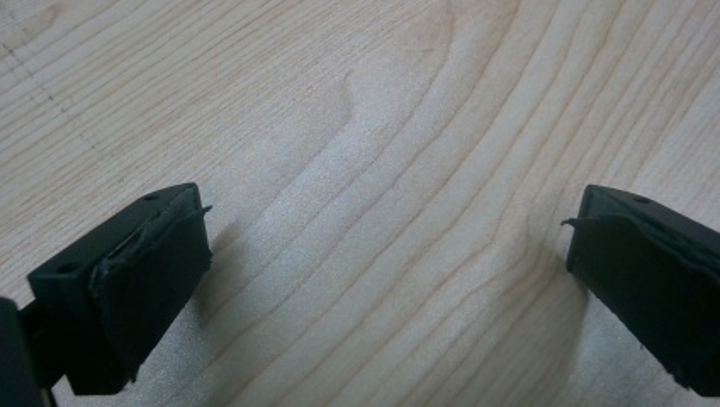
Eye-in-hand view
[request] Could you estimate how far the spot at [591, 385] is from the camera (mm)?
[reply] around 87 mm
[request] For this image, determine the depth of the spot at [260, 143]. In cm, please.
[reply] around 11.1 cm
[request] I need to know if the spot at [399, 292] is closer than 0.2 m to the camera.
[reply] yep
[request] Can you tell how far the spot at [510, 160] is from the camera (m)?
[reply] around 0.108 m
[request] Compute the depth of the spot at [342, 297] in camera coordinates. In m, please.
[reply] around 0.096 m
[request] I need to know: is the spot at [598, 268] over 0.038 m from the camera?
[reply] yep
